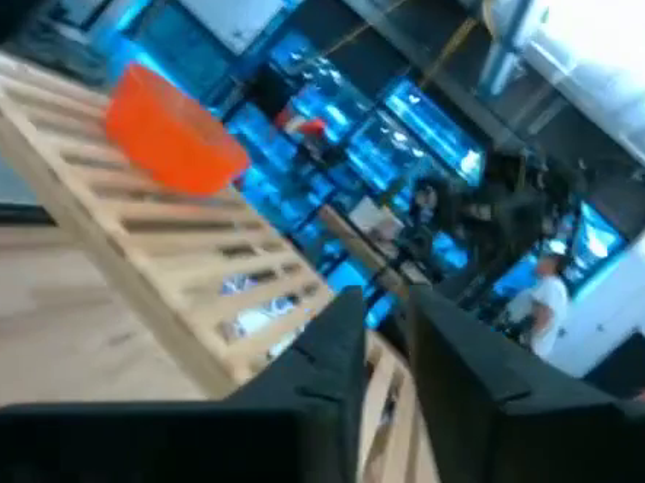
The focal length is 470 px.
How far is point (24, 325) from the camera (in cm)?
39.4
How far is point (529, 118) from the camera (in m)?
4.443
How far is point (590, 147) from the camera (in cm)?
440.2
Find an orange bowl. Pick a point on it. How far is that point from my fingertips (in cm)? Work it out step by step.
Where the fingertips would meet: at (387, 308), depth ≈ 11.0 cm
Orange bowl: at (169, 134), depth ≈ 32.8 cm
Forward = object depth − fingertip depth = 32.8 − 11.0 = 21.8 cm
Right of the fingertips ≈ -13.2 cm
Down from the fingertips ≈ -8.3 cm
Total distance = √(forward² + right² + down²) = √(21.8² + (-13.2)² + (-8.3)²) = 26.8 cm
